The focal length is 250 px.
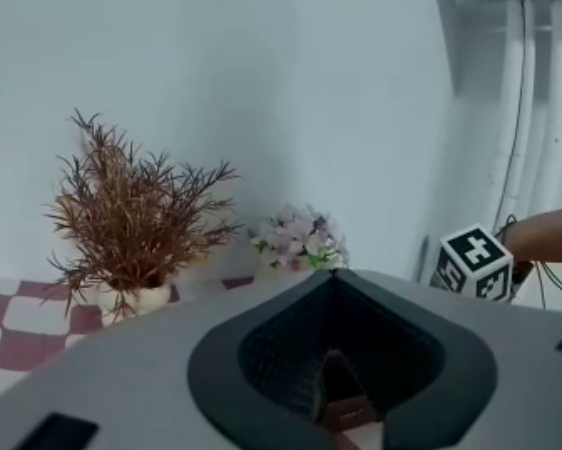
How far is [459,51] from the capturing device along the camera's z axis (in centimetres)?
86.9

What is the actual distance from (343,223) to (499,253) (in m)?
0.497

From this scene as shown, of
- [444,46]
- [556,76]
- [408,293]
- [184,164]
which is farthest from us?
[444,46]

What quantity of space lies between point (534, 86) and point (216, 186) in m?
1.199

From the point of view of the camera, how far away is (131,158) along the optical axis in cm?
35.1

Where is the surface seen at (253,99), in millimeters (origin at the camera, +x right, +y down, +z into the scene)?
(-58, -229, 434)

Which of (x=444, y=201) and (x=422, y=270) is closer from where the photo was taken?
(x=444, y=201)

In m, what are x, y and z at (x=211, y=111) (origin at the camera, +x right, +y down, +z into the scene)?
(-0.125, -0.188, 0.403)

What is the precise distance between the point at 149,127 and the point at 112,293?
0.786 ft

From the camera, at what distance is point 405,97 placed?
707mm

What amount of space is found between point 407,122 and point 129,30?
0.834m

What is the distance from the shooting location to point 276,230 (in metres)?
0.466

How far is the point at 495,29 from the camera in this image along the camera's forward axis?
735 mm

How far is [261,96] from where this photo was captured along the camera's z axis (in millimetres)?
441

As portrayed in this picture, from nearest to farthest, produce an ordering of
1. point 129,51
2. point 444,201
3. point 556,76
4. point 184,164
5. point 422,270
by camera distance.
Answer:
point 129,51, point 184,164, point 556,76, point 444,201, point 422,270

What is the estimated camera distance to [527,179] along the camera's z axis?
0.661m

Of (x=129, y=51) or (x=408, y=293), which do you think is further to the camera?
(x=129, y=51)

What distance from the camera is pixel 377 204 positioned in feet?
2.623

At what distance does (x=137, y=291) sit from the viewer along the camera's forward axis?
330mm

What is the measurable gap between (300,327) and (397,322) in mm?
34

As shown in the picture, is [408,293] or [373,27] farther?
[373,27]

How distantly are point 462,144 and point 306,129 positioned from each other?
3.223 ft

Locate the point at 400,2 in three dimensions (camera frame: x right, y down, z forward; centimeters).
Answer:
(36.6, -69.7, 53.5)
